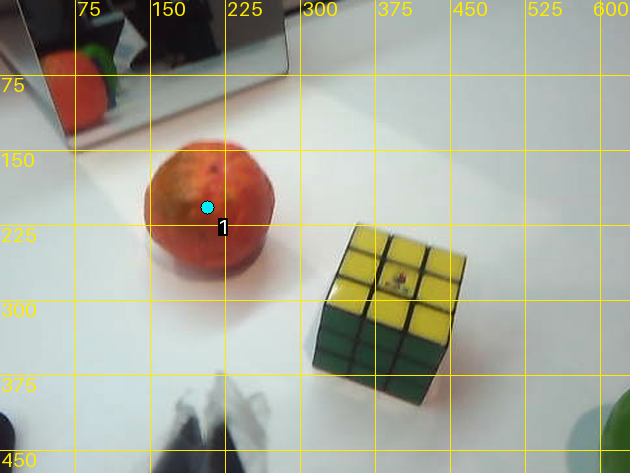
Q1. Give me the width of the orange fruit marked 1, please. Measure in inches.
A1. 2.8 in

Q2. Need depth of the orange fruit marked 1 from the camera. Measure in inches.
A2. 12.1 in

